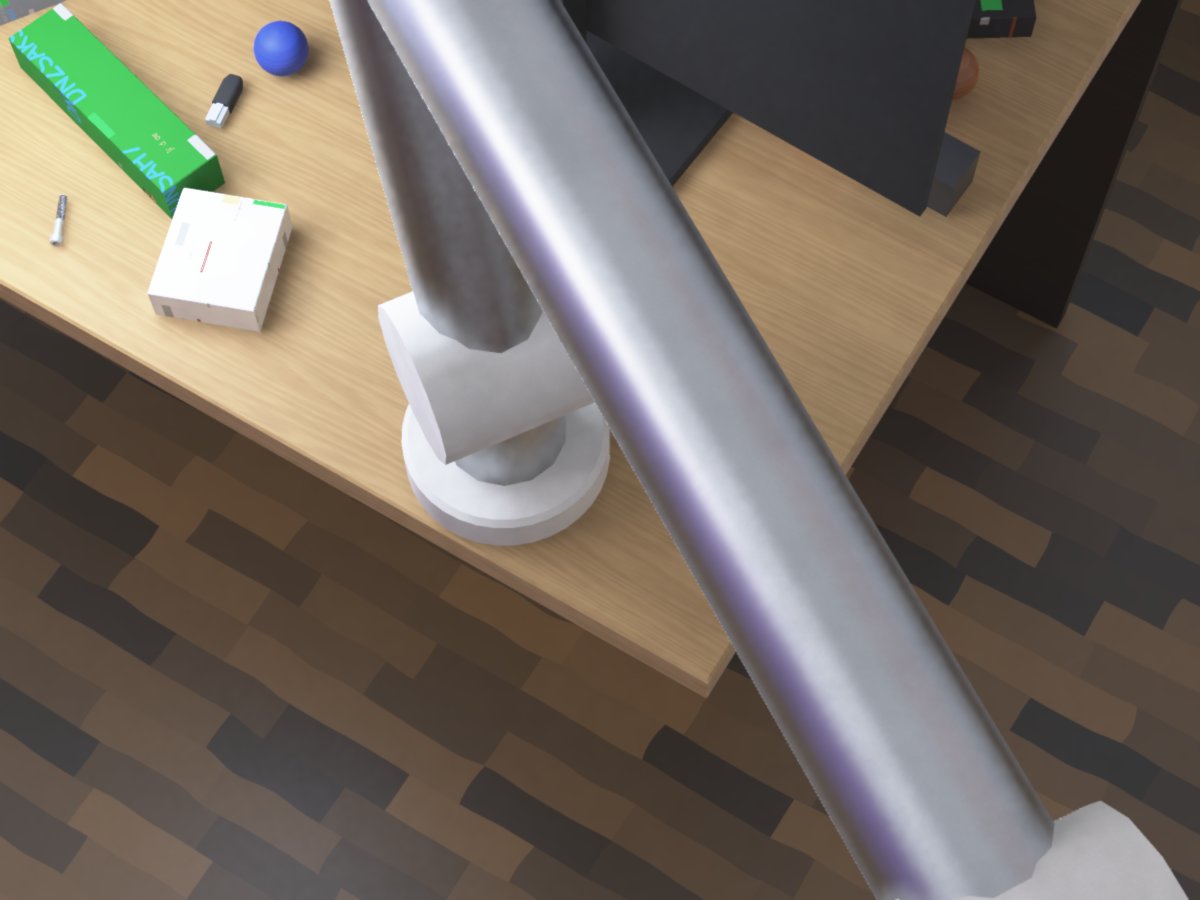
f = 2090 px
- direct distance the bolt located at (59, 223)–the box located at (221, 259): 0.13 metres
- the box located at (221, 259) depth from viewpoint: 1.42 metres
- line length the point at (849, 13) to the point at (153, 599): 1.11 metres
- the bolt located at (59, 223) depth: 1.46 metres
